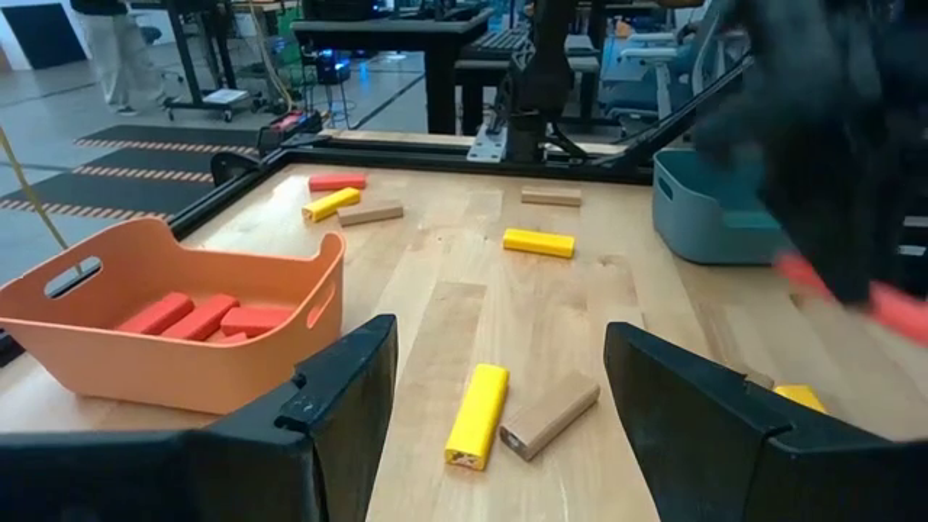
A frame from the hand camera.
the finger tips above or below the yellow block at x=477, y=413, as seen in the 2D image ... above
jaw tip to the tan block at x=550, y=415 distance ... 21.2cm
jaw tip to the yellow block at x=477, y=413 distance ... 20.8cm
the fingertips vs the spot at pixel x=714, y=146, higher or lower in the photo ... lower
